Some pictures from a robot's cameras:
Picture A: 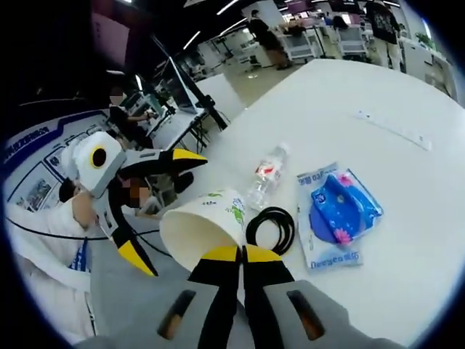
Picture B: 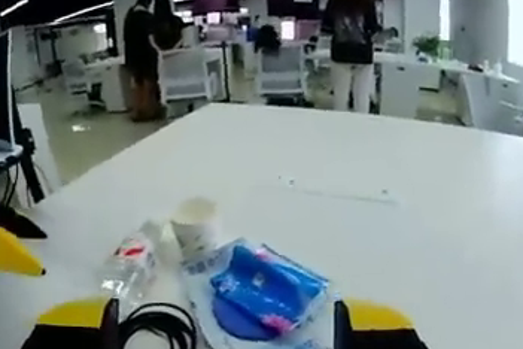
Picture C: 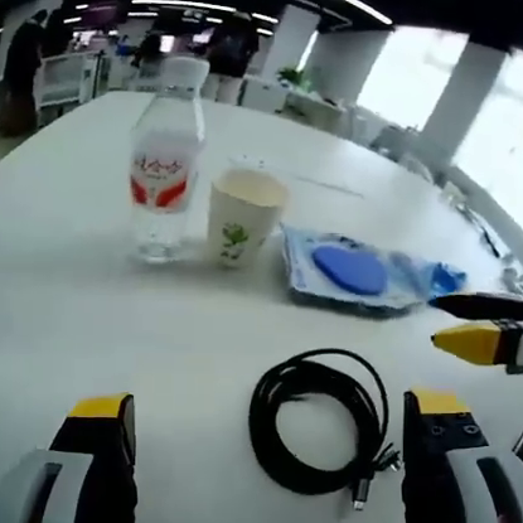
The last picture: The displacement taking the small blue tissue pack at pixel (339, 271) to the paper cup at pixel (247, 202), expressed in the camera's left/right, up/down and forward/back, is 10.1 centimeters left, 5.0 centimeters up and 9.6 centimeters back.
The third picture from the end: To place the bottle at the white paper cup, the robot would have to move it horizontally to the left in the image.
